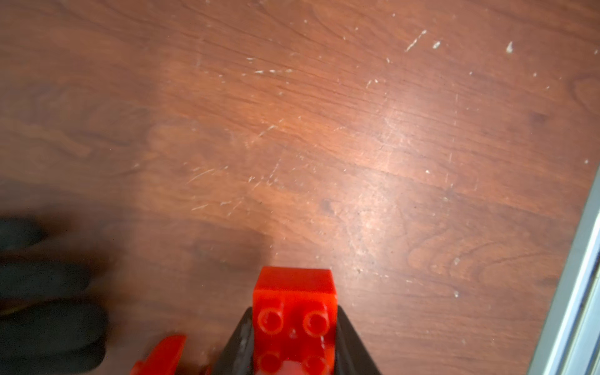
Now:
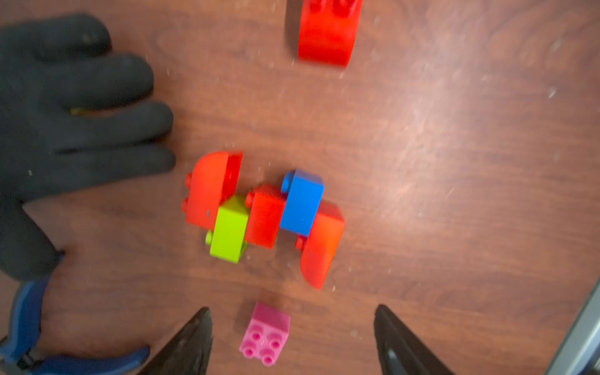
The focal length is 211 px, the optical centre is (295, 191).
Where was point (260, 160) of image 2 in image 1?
[204, 344]
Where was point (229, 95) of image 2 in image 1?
[177, 284]
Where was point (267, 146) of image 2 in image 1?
[214, 331]
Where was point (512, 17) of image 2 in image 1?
[424, 239]
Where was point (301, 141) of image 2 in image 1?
hidden
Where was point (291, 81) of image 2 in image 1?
[242, 274]
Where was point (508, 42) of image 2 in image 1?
[422, 256]
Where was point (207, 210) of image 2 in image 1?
out of view
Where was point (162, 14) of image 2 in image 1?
[112, 208]
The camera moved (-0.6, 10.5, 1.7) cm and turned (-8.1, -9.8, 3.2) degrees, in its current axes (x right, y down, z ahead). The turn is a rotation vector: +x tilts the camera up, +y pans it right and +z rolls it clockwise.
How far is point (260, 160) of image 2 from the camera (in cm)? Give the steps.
Match in image 1: (204, 344)
Lens distortion: small, but non-square pixels can throw off triangulation
Depth by eye ≈ 15.7 cm
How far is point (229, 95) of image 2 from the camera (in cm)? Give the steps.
Match in image 1: (177, 284)
Lens distortion: small, but non-square pixels can throw off triangulation
Depth by eye ≈ 14.8 cm
